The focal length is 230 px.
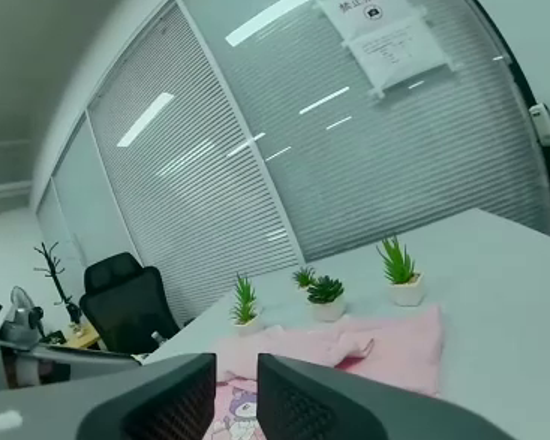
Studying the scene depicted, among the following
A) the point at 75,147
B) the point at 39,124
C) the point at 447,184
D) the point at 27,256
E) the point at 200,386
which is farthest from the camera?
the point at 27,256

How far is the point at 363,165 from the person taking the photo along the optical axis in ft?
2.82

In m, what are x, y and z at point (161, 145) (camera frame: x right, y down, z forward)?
(-0.630, -0.435, 1.166)

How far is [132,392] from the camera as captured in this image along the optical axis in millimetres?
52

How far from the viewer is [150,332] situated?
108.9 cm

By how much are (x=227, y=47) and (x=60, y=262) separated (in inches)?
116.40

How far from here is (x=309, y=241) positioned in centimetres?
97.9

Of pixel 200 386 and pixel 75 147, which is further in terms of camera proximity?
pixel 75 147

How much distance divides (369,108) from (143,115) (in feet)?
3.97

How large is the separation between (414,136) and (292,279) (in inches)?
27.09

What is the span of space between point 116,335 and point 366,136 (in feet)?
5.19

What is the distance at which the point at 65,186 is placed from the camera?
67.10 inches

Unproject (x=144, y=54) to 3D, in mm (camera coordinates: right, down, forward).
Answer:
(-754, -1053, 1110)

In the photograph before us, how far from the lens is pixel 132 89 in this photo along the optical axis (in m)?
1.18

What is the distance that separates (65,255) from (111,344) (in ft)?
6.17

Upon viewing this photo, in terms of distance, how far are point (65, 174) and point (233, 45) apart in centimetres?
202.3

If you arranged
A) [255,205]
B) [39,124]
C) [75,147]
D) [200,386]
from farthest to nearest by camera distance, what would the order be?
[39,124] → [75,147] → [255,205] → [200,386]

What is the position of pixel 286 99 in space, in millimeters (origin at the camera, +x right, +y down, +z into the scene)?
(59, -502, 910)

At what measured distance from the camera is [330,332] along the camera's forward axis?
0.38 metres

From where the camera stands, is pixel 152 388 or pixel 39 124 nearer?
pixel 152 388

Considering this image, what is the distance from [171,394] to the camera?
61 millimetres

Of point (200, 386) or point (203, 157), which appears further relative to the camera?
point (203, 157)

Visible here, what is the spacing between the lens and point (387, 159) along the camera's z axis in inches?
32.54
